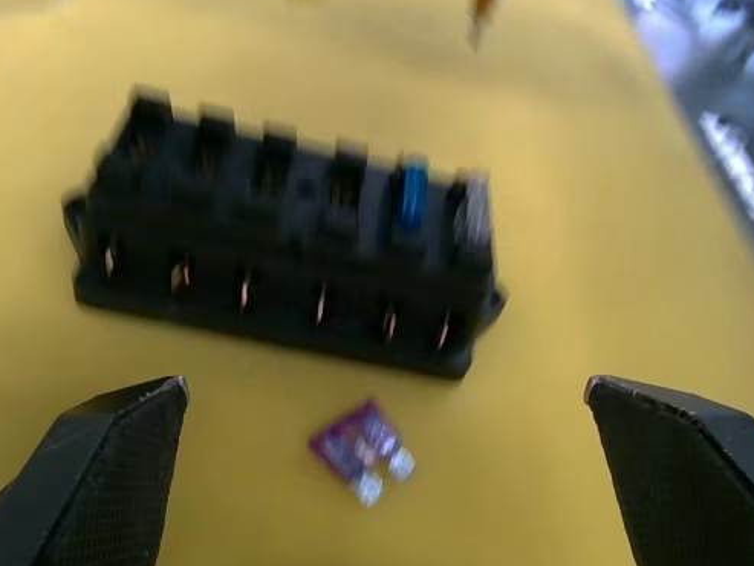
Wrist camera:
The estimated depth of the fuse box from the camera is 12.8 centimeters.
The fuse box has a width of 5.0 centimeters.
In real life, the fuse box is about 8.9 centimeters long.
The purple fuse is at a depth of 12.9 centimeters.
